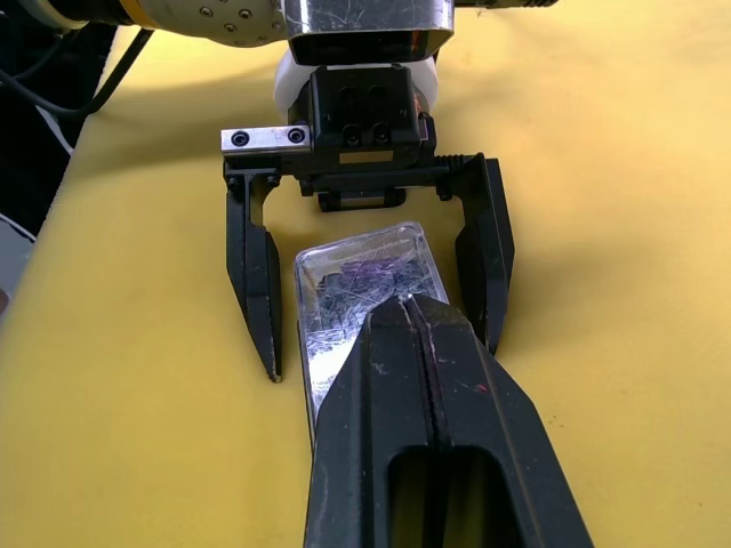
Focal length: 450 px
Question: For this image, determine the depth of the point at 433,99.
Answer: 16.0 centimeters

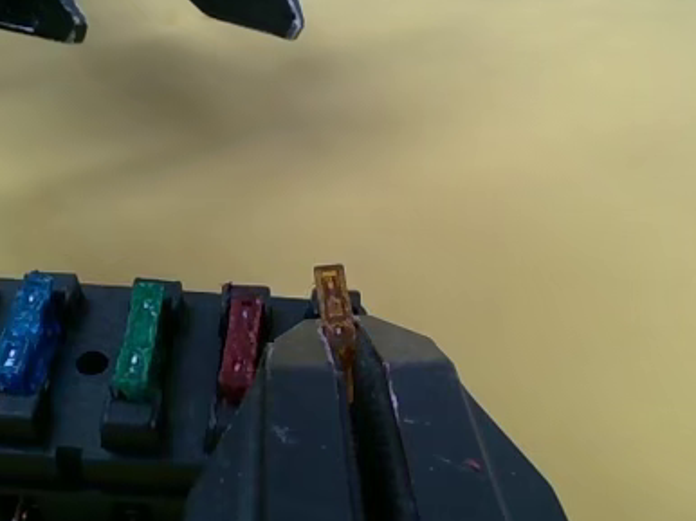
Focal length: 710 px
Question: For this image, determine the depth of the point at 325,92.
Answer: 22.5 centimeters

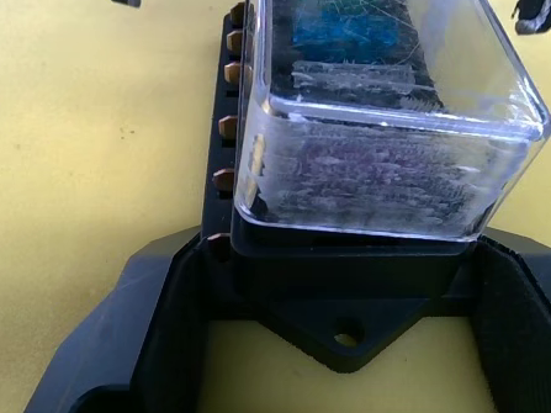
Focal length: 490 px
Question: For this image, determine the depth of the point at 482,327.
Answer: 8.3 centimeters

